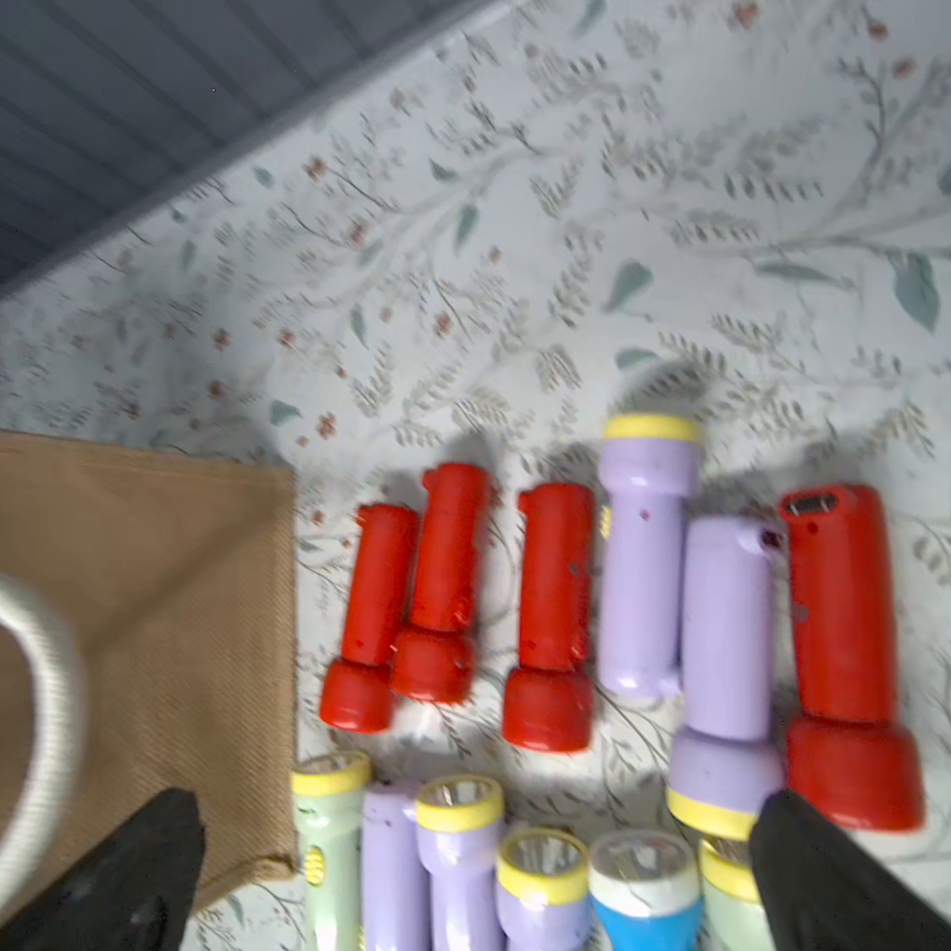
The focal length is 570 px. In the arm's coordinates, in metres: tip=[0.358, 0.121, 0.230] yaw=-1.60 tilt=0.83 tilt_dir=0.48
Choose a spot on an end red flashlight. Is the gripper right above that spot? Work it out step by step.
End red flashlight: at (550, 689)
Going straight down, the gripper lands at: (683, 716)
Offset right in the picture ~ -0.059 m
Offset up in the picture ~ 0.008 m
Picture right, in the arm's axes = (cos(yaw), sin(yaw)) = (cos(-1.60), sin(-1.60)) = (-0.029, -1.000)
Picture up, in the arm's axes = (-sin(yaw), cos(yaw)) = (1.000, -0.029)
Move = offset right * picture right + offset up * picture up = -0.059 * (-0.029, -1.000) + 0.008 * (1.000, -0.029) = (0.010, 0.059) m
Goal = tip + move = (0.358, 0.121) + (0.010, 0.059) = (0.368, 0.180) m
Length of the move = sqrt(0.010**2 + 0.059**2) = 0.060 m
Lined up (within 0.02 m)? 0.060 >= 0.02, so no
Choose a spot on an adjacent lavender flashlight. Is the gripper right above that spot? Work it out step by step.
Adjacent lavender flashlight: at (652, 446)
Going straight down, the gripper lands at: (683, 716)
Offset right in the picture ~ -0.002 m
Offset up in the picture ~ 0.110 m
Picture right, in the arm's axes = (cos(yaw), sin(yaw)) = (cos(-1.60), sin(-1.60)) = (-0.029, -1.000)
Picture up, in the arm's axes = (-sin(yaw), cos(yaw)) = (1.000, -0.029)
Move = offset right * picture right + offset up * picture up = -0.002 * (-0.029, -1.000) + 0.110 * (1.000, -0.029) = (0.110, -0.001) m
Goal = tip + move = (0.358, 0.121) + (0.110, -0.001) = (0.468, 0.120) m
Length of the move = sqrt(0.110**2 + (-0.001)**2) = 0.110 m
Lined up (within 0.02 m)? 0.110 >= 0.02, so no
